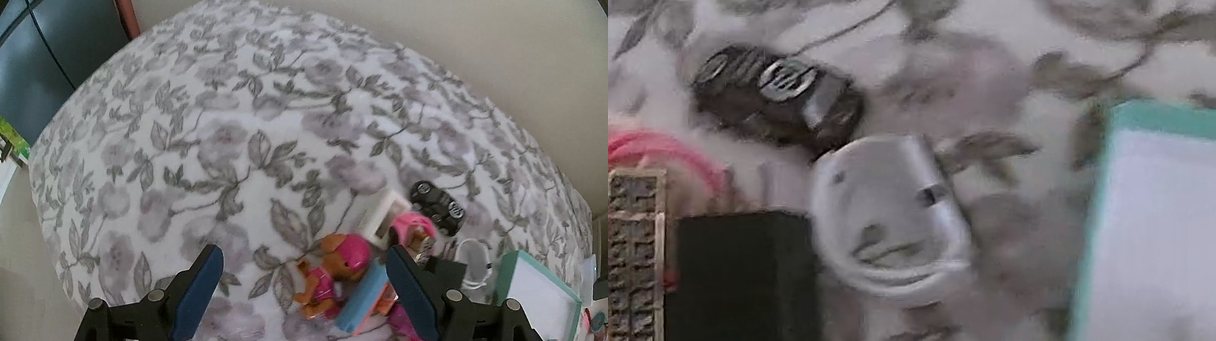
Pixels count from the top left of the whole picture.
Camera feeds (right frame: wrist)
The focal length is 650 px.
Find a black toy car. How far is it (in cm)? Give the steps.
Pixel: (779, 96)
Edges: (764, 142), (791, 55)
Size in the image = sqrt((791 - 764)**2 + (142 - 55)**2) = 91 px
Real size ~ 3.4 cm
Depth = focal length * real size / size in the image = 650 * 3.4 / 91 = 24.3 cm
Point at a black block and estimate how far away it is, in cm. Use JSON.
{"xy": [745, 296], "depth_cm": 18.2}
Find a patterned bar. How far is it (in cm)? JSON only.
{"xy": [635, 275], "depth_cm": 19.4}
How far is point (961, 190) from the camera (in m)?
0.224
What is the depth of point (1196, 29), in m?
0.236
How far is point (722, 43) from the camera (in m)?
0.278
